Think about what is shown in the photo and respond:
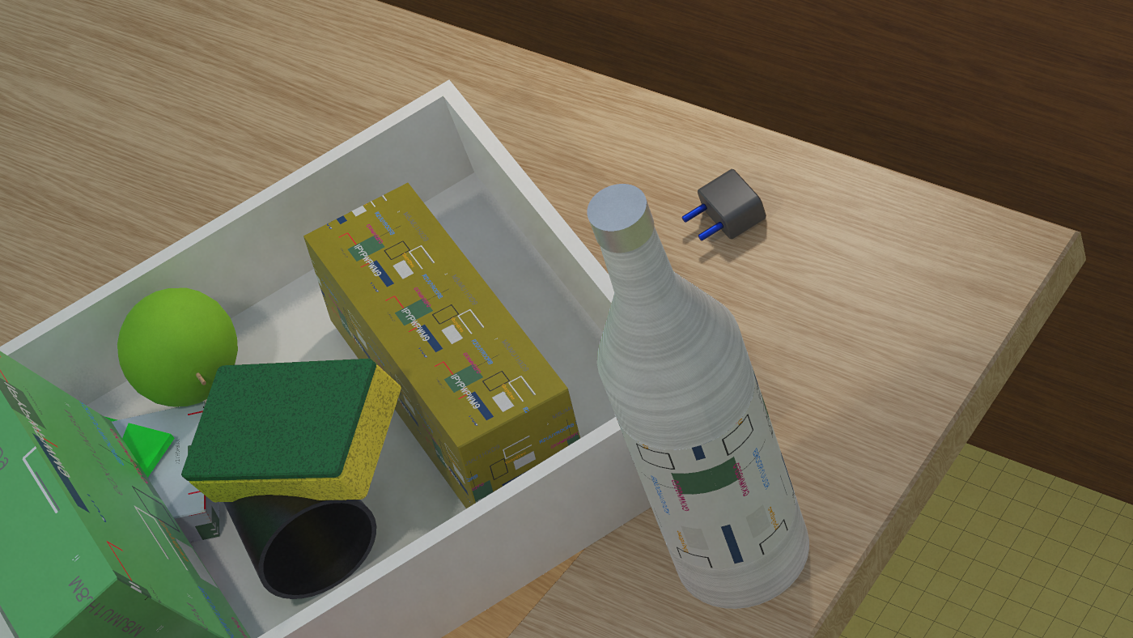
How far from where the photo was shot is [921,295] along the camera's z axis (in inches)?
78.09

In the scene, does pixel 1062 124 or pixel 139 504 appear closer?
pixel 139 504

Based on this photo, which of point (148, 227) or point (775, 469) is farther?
point (148, 227)

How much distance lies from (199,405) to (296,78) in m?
0.287

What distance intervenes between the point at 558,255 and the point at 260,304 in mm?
205

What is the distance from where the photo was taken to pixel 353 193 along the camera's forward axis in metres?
2.086

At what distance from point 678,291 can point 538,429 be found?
0.218 m

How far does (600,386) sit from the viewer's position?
199.6cm

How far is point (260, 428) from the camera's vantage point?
1913mm

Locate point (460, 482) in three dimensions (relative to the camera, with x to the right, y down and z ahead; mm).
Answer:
(-60, 92, 1933)

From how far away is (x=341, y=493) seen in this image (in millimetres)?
1886

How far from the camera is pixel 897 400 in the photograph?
1.941 m

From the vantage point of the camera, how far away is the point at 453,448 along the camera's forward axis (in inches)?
74.80

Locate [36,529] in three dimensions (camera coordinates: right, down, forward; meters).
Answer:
(-0.280, 0.111, 1.807)

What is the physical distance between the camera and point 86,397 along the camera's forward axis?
2082mm

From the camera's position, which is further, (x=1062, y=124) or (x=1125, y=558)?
(x=1125, y=558)

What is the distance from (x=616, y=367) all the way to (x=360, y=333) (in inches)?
11.57
